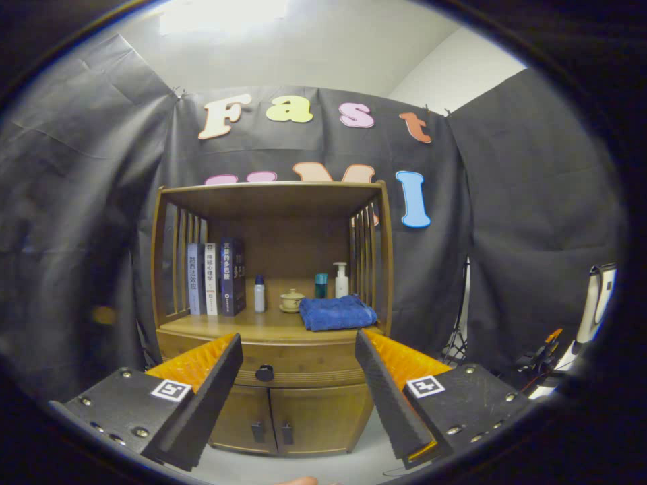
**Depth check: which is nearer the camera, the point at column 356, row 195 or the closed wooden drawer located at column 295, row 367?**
the closed wooden drawer located at column 295, row 367

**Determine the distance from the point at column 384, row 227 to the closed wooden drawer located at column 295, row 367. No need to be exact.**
about 40 centimetres

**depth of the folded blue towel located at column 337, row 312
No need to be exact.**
about 50 centimetres

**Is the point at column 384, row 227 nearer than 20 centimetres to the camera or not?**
no

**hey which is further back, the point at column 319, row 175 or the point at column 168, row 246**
the point at column 319, row 175

